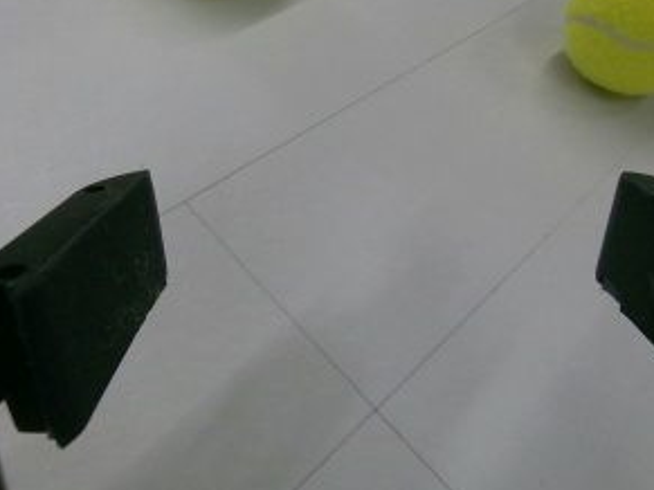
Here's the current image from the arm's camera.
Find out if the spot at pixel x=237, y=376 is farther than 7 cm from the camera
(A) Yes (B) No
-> (A)
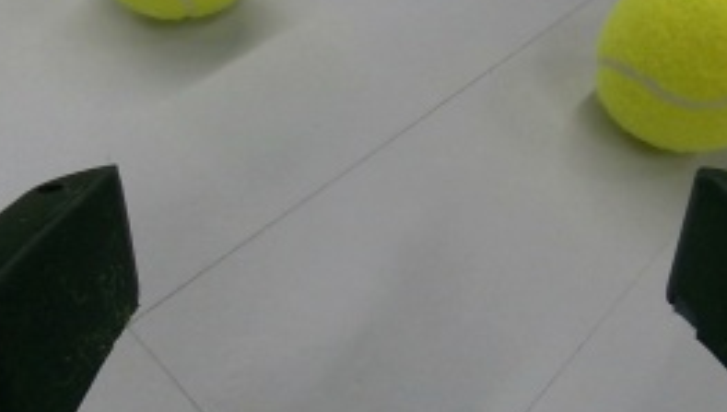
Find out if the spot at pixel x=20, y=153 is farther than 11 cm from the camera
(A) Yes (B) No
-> (A)
